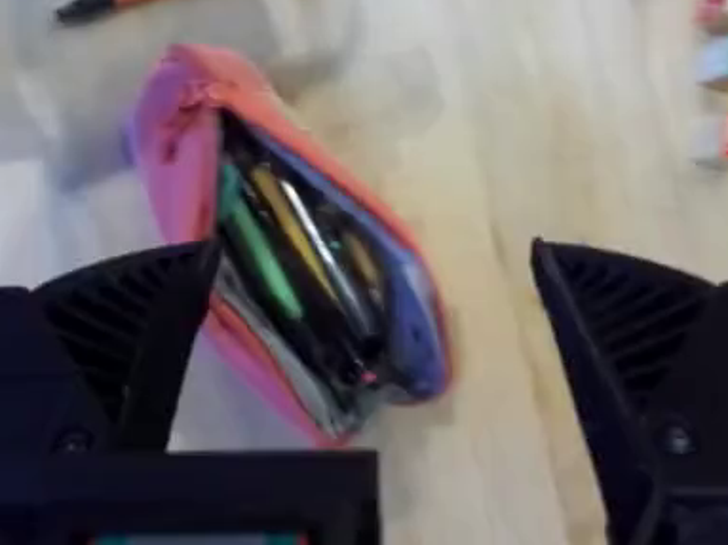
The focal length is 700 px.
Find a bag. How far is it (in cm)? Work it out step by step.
Pixel: (325, 325)
Edge pixels: (137, 104), (419, 402)
Size in the image = √((419 − 137)² + (402 − 104)²) = 410 px
Physical size ≈ 21.8 cm
Distance from the camera = focal length × physical size ÷ size in the image = 700 × 21.8 ÷ 410 = 37.2 cm
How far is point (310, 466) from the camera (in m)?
0.099
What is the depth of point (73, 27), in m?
0.388
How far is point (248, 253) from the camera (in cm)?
37.1
